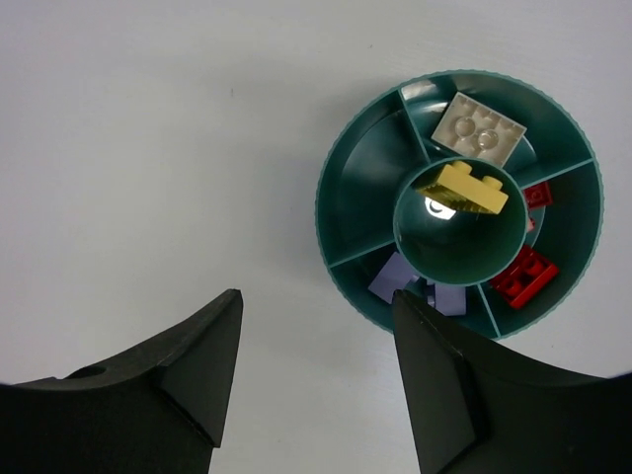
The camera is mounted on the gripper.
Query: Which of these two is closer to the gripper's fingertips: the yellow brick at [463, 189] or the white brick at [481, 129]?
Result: the yellow brick
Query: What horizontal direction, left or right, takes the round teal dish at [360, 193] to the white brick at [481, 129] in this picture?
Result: right
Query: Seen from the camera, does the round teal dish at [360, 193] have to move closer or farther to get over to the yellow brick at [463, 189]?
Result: closer
